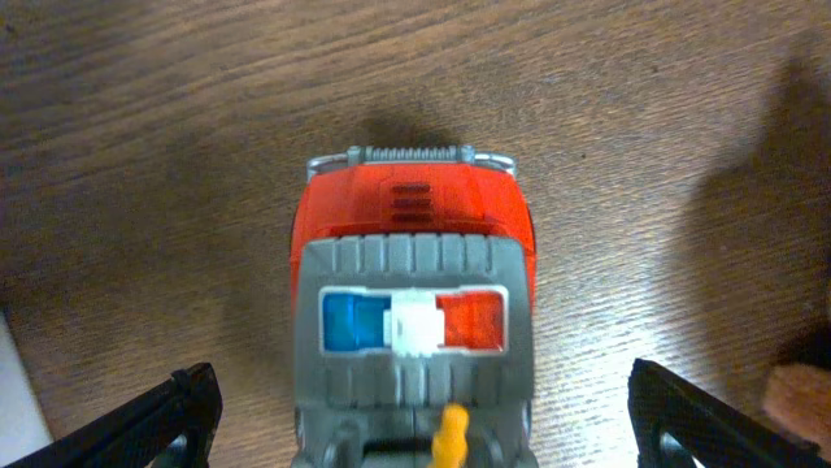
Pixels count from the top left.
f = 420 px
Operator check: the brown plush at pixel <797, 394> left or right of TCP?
Right.
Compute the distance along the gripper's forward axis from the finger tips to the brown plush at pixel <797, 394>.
Approx. 1.0 in.
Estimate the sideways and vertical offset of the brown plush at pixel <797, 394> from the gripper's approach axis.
4.7 in right, 1.1 in down.
